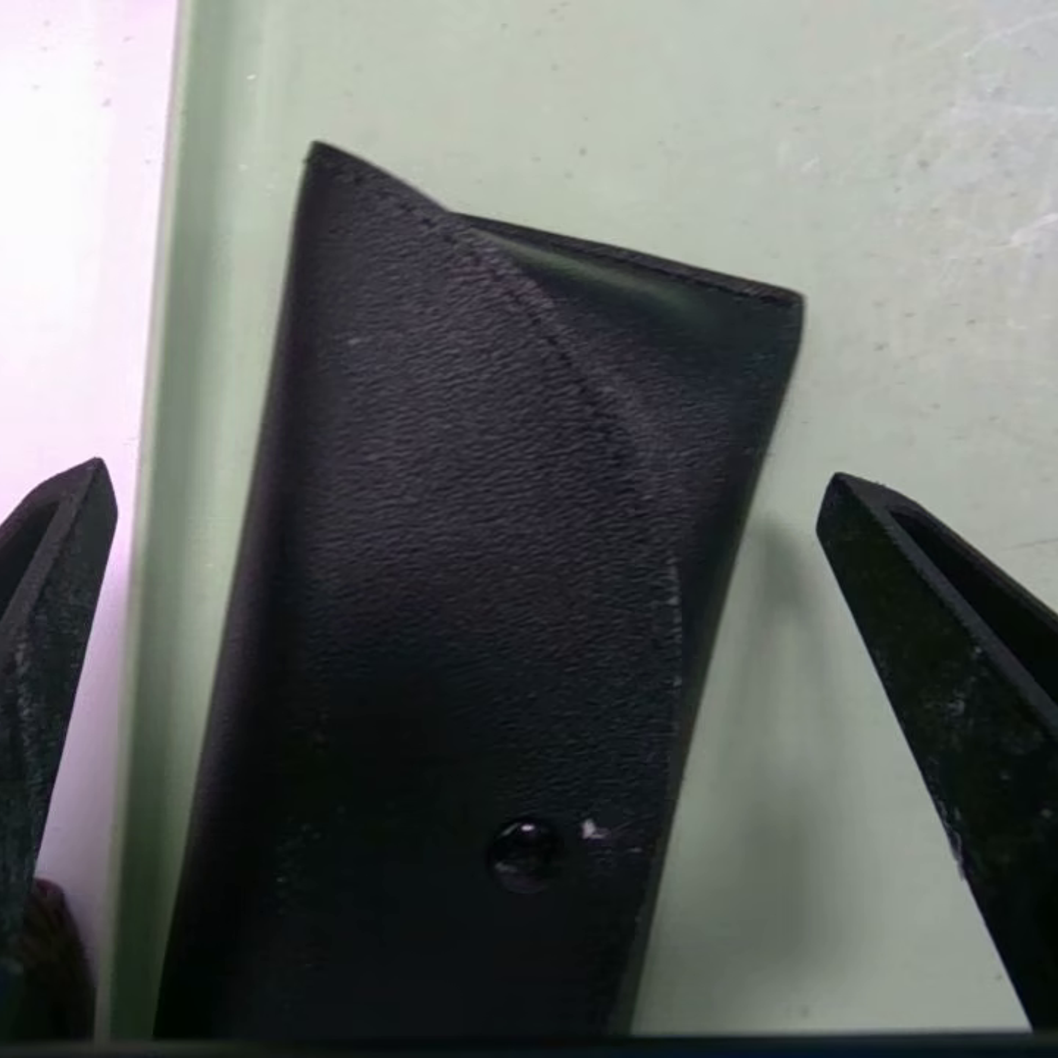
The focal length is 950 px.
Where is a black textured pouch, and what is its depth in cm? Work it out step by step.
Position in the image: (526, 379)
Edges: (234, 589), (701, 670)
Size in the image = sqrt((701 - 234)^2 + (670 - 589)^2) = 474 px
Physical size ≈ 6.3 cm
Depth = focal length * physical size / size in the image = 950 * 6.3 / 474 = 12.6 cm
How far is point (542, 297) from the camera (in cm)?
11.9
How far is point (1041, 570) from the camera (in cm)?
13.2
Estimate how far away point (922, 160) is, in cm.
13.6
